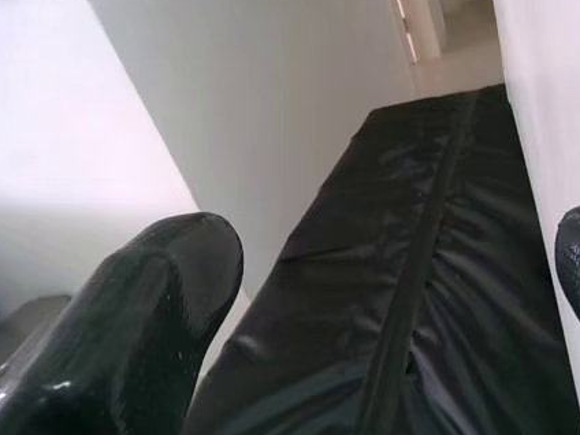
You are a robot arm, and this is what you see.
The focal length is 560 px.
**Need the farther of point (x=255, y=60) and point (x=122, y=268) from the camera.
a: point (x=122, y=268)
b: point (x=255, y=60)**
b

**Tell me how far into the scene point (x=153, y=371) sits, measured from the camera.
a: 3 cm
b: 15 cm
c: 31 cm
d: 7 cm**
d

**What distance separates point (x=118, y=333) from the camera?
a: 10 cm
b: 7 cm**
b

